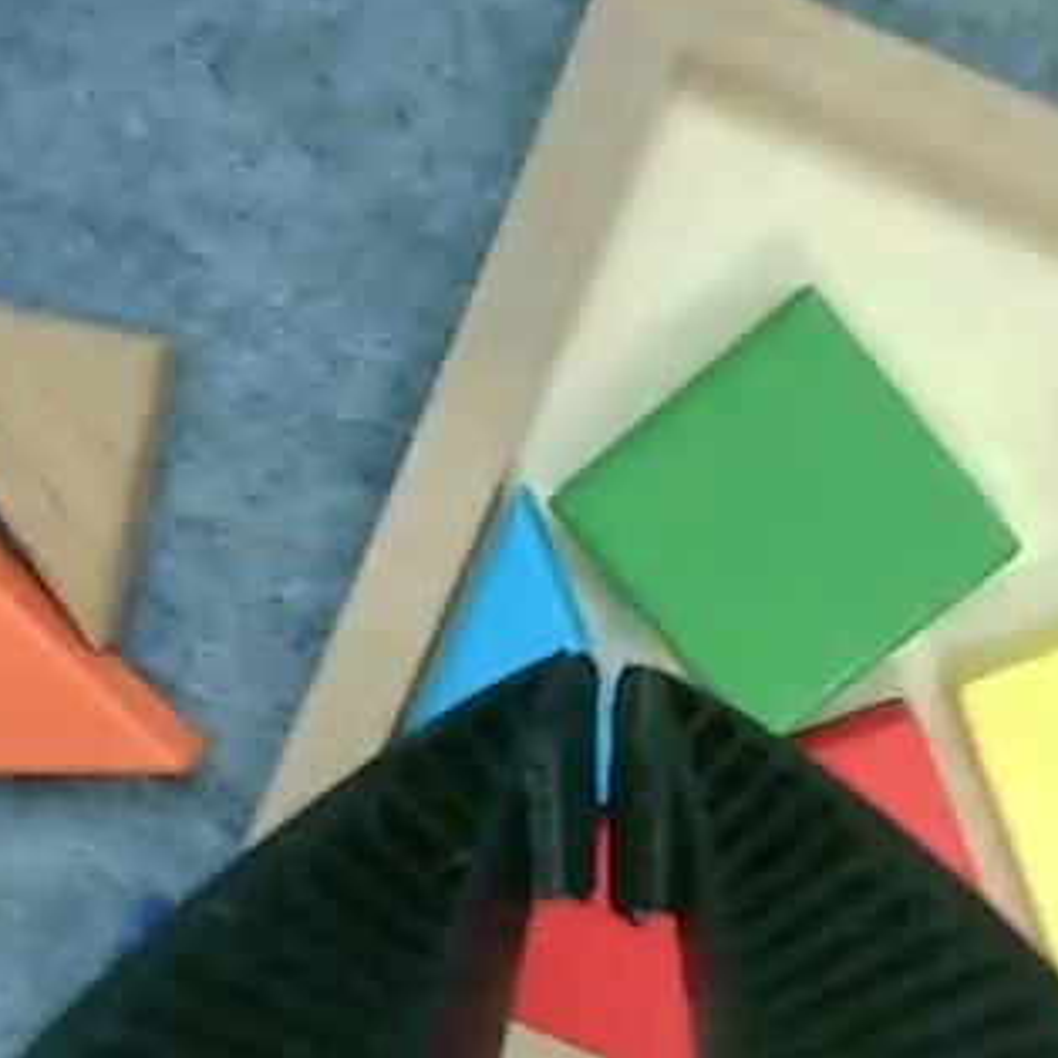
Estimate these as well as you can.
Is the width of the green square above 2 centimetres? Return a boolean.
true
